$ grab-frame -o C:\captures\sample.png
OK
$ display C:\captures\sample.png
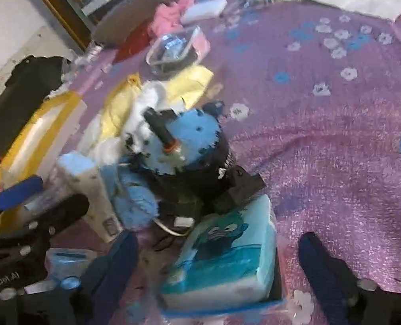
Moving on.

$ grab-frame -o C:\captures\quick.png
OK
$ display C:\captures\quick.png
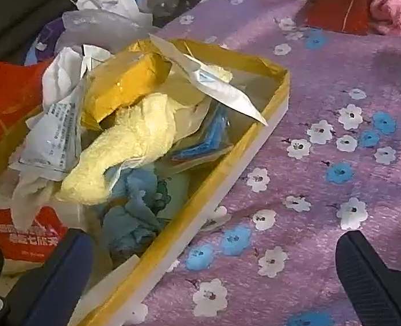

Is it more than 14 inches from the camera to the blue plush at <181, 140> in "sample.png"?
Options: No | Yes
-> No
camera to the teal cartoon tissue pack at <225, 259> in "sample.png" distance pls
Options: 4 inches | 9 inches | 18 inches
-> 4 inches
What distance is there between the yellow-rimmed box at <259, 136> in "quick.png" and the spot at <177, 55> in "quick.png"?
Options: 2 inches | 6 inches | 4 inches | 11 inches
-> 4 inches
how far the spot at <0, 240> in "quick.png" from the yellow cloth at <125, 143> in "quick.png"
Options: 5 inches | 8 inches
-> 5 inches
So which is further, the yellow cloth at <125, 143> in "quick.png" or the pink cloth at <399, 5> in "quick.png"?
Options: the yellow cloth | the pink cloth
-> the pink cloth
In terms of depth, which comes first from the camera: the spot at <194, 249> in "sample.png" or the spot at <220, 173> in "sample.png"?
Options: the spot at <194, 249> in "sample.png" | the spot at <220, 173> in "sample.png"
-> the spot at <194, 249> in "sample.png"
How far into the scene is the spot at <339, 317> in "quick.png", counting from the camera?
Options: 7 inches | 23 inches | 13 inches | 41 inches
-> 7 inches
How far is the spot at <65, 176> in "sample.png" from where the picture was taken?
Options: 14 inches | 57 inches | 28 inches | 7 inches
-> 7 inches
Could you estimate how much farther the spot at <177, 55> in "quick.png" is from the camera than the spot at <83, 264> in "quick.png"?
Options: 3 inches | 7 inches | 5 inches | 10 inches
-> 5 inches
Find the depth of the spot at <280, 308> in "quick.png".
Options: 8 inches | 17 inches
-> 8 inches
